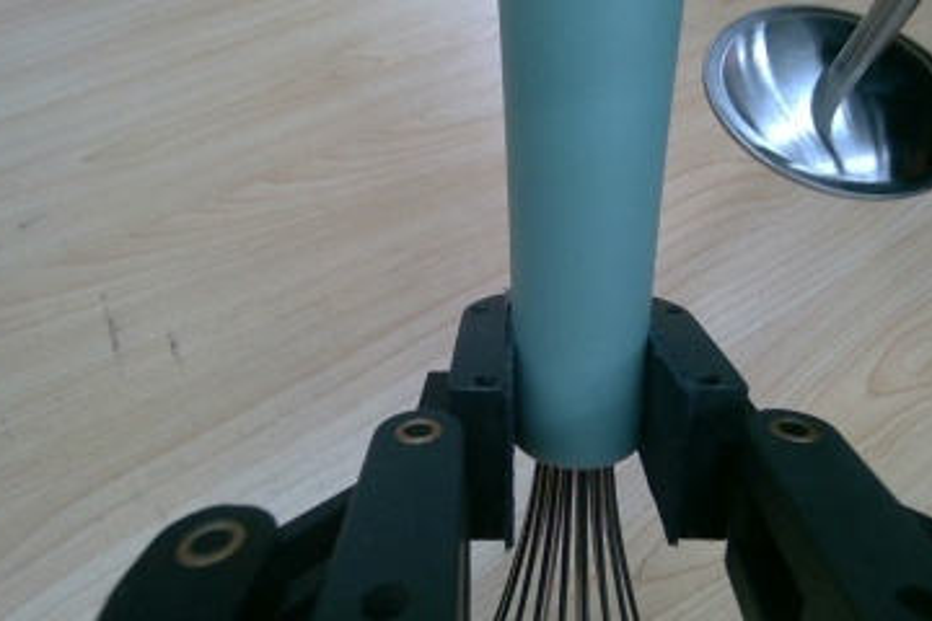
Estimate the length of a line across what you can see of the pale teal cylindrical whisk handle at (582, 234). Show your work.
True size: about 2.1 cm
Endpoints: (511, 234), (656, 234)
Size in pixels = 656 - 511 = 145 px
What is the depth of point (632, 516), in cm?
20.5
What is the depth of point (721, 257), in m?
0.26
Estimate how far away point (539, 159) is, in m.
0.07
